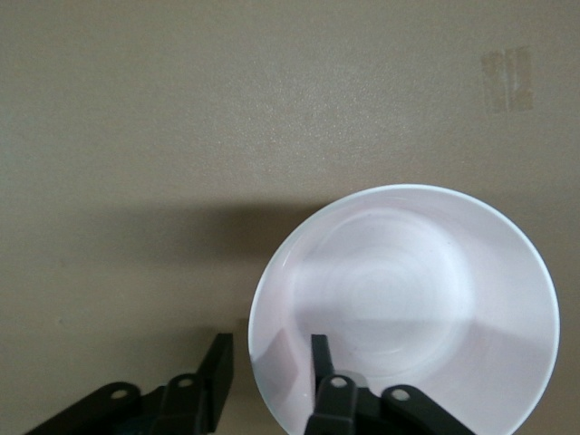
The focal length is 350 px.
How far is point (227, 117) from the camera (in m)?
0.167
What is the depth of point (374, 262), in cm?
17.3
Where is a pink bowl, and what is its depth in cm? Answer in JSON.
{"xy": [409, 308], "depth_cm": 17.7}
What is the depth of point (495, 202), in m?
0.171
